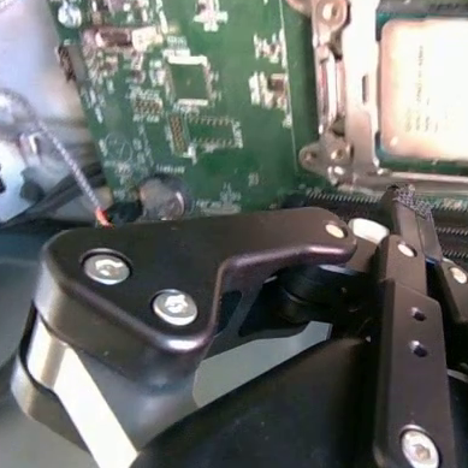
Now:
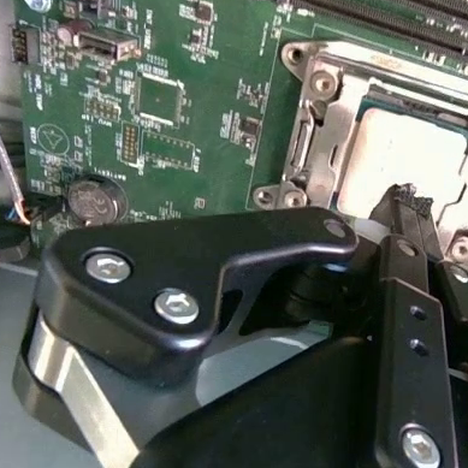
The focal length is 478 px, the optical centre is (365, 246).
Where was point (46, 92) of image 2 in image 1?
[100, 103]
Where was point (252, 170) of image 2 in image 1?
[291, 131]
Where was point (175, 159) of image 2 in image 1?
[219, 139]
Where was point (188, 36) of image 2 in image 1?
[196, 6]
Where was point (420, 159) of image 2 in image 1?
[460, 67]
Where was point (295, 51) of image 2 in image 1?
out of view
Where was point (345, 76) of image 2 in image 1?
out of view
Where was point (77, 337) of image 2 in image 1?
on the gripper
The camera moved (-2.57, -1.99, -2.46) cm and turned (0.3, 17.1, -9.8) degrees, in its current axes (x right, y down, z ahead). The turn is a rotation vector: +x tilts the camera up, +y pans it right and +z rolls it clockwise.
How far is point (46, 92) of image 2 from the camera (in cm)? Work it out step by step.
In image 1: (100, 103)
Lens distortion: too large to triangulate
Depth by eye: about 17.4 cm
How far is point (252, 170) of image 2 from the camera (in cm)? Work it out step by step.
In image 1: (291, 131)
Lens distortion: small
Corrected for the turn = (291, 131) rotated by (-0.3, -17.1, 9.8) degrees = (157, 98)
Disparity in x = 157 - 252 = -95 px
Pixels from centre = 157 - 365 = -208 px
Depth = (focal length * move right - pixels from centre * move ahead) / disparity = (478 * (-2.57) - (-208) * (-2.46)) / (-95) = (-1228.46 - 511.68) / (-95) = -1740.14 / (-95) = 18.3 cm
